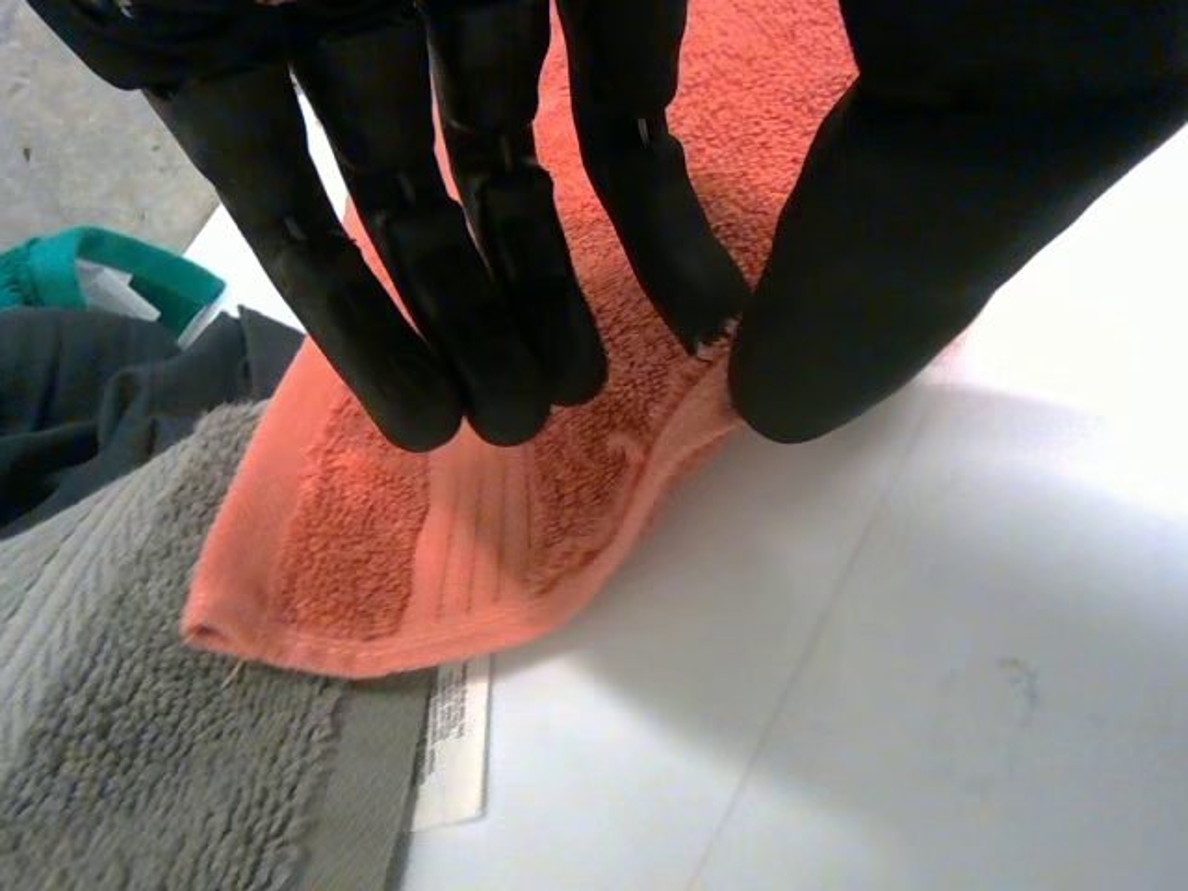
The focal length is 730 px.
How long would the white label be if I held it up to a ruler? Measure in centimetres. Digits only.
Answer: 3
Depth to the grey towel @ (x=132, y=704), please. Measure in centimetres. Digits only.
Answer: 13
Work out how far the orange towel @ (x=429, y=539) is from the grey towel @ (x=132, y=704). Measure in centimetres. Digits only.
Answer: 6
